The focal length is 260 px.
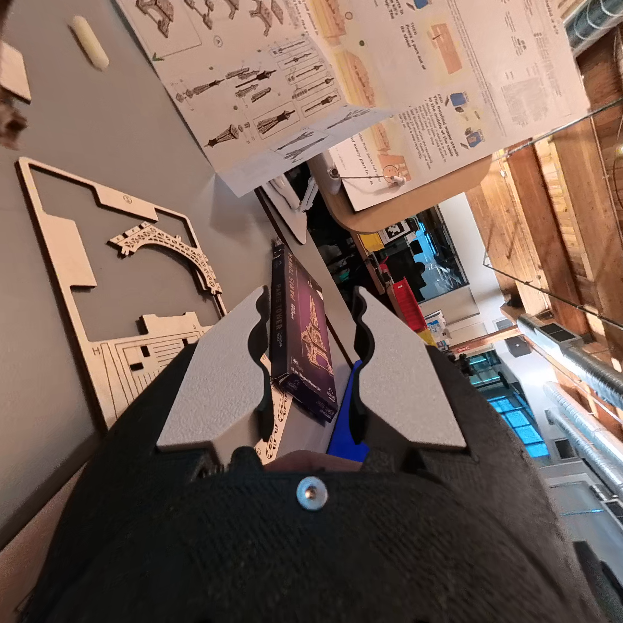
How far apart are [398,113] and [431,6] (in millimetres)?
141

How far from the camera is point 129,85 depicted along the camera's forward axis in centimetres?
20.1

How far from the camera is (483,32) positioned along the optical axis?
34.0 cm

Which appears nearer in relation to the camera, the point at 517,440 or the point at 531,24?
the point at 517,440

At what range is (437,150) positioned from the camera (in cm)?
32.9

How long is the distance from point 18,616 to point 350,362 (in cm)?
37.8

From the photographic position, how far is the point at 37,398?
0.088 m

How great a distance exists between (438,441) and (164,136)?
0.909ft

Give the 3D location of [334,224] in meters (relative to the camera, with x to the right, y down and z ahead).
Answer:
(0.149, -0.568, 1.699)

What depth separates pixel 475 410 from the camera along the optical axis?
0.228 ft

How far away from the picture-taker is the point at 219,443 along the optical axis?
0.063 metres

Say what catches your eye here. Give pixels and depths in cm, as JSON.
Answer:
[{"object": "wooden part sheet", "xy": [67, 256], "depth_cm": 11.1}]

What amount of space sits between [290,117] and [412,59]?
184mm

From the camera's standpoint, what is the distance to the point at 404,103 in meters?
0.320

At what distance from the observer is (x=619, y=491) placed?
467.5cm

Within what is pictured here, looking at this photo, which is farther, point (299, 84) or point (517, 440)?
point (299, 84)

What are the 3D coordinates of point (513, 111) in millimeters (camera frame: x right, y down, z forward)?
(269, -266, 348)

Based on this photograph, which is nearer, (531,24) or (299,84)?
(299,84)
